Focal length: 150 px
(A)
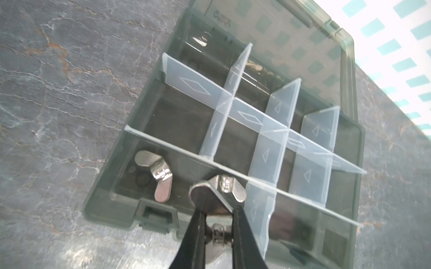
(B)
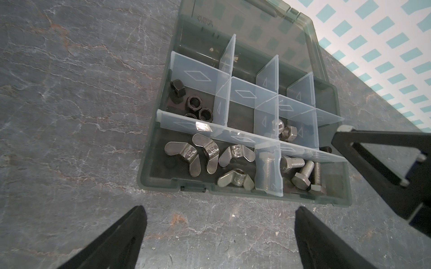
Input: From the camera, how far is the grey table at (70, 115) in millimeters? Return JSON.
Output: {"estimate_mm": 165}
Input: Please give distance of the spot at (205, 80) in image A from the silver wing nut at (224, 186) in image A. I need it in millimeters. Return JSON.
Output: {"estimate_mm": 113}
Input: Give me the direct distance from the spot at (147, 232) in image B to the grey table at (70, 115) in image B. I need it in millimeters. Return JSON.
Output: {"estimate_mm": 146}
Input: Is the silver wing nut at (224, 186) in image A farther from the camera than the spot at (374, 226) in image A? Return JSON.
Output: {"estimate": false}
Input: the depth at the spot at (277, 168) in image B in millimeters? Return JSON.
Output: {"estimate_mm": 183}
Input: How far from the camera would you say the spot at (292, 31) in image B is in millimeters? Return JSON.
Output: {"estimate_mm": 362}
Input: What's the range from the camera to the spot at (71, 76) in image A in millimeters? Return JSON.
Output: {"estimate_mm": 153}
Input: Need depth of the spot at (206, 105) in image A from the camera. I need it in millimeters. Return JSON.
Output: {"estimate_mm": 195}
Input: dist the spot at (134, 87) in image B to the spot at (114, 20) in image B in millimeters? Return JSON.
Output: {"estimate_mm": 97}
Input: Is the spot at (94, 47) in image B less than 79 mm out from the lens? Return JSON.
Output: {"estimate": false}
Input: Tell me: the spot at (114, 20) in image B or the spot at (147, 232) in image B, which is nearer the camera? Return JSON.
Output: {"estimate": "spot at (147, 232) in image B"}
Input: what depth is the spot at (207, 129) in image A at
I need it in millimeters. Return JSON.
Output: {"estimate_mm": 193}
